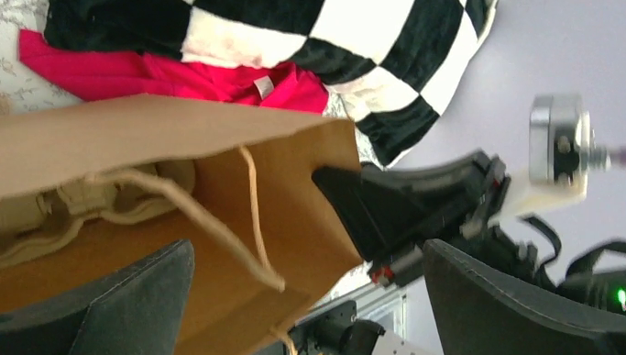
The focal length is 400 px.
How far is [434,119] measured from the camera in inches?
31.95

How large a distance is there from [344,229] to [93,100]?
32.8 centimetres

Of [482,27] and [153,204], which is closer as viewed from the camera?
[153,204]

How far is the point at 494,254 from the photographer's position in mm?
237

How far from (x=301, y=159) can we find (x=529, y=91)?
62.8 centimetres

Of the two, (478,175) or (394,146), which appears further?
(394,146)

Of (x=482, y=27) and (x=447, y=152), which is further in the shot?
(x=447, y=152)

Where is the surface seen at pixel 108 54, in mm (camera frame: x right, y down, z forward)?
(-232, -139, 451)

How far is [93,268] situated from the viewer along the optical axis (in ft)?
1.15

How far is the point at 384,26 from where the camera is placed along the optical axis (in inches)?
22.13

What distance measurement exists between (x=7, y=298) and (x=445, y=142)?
79.9cm

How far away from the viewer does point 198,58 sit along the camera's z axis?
19.94 inches

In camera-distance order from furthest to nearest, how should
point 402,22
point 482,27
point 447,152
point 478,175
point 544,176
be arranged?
point 447,152, point 482,27, point 402,22, point 478,175, point 544,176

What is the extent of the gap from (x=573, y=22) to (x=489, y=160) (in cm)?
61.8

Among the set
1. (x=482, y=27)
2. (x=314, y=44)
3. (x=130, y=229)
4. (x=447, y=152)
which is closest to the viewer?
(x=130, y=229)

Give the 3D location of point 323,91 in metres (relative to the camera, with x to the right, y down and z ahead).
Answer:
(0.017, -0.142, 0.656)

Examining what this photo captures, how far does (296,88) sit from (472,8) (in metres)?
0.36

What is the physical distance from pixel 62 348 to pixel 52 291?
0.31 metres

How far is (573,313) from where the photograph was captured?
0.07 meters

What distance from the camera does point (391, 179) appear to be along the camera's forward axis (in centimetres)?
27.2

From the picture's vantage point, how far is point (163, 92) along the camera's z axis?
1.584ft

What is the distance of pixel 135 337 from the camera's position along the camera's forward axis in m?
0.10

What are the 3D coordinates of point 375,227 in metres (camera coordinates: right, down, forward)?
(0.044, 0.035, 0.277)
